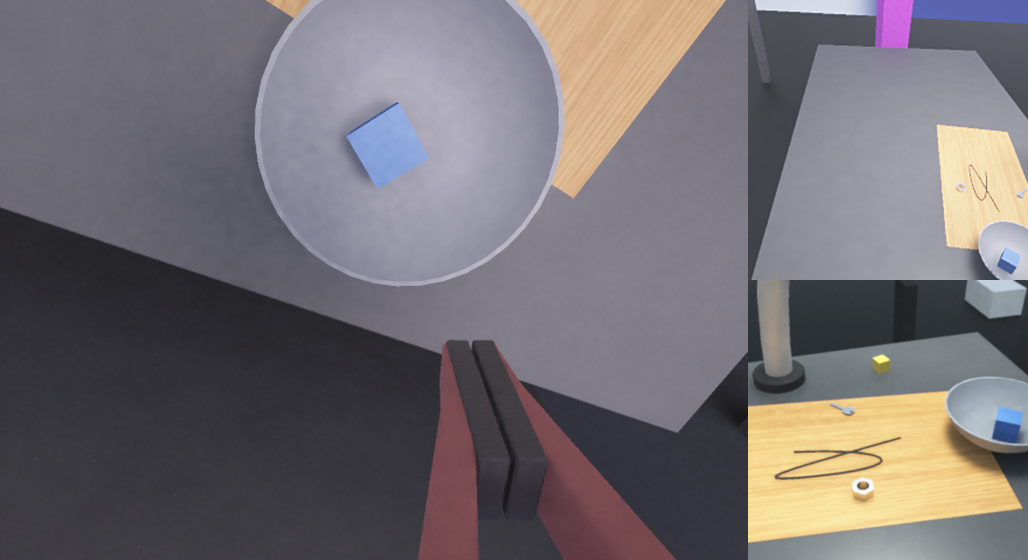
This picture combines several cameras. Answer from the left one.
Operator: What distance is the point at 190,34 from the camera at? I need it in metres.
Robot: About 0.256 metres
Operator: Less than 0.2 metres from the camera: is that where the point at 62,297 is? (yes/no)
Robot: No
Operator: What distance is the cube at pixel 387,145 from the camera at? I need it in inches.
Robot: About 9.6 inches
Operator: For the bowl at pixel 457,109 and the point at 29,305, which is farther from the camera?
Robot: The point at 29,305
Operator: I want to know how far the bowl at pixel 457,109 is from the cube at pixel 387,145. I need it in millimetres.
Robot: About 60 millimetres
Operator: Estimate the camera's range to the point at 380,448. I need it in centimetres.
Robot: About 40.3 centimetres
